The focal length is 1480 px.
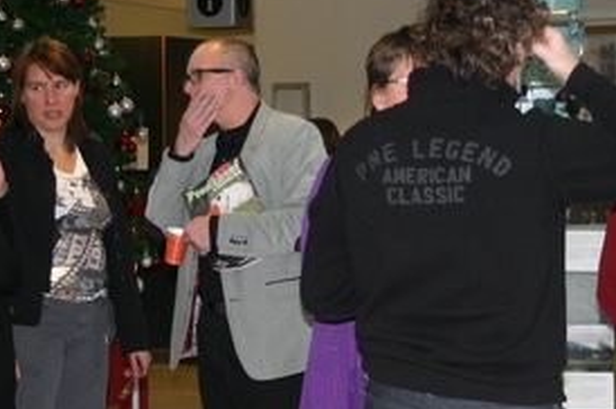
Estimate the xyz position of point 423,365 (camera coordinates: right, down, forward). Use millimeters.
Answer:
(202, 281, 2591)

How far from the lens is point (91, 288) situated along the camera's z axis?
433 cm

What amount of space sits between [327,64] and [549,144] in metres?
11.9

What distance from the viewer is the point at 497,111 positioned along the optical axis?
2.59 m

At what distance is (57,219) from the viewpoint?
14.0 ft

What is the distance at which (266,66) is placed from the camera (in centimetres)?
1470

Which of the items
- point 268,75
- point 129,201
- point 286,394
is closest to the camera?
point 286,394

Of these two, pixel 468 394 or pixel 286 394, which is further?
pixel 286 394

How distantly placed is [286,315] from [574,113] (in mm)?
1723

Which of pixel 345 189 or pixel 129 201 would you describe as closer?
pixel 345 189

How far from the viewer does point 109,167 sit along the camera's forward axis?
450 cm

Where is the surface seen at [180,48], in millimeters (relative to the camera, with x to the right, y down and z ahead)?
(-1050, -1300, 12433)

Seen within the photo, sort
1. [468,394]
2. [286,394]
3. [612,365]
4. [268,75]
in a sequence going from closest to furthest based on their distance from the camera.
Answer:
[468,394]
[286,394]
[612,365]
[268,75]

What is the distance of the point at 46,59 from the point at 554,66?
6.59ft

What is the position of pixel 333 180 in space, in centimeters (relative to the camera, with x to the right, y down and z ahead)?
(5, -4, 278)

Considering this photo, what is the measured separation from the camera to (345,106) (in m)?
14.3

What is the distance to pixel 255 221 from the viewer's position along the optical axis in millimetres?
3882

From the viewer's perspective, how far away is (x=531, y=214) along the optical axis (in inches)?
100

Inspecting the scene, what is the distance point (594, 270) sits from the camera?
5337mm

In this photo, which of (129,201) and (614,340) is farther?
(129,201)

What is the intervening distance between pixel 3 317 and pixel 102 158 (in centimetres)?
77

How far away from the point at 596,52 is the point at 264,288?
196 centimetres

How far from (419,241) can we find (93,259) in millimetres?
1943
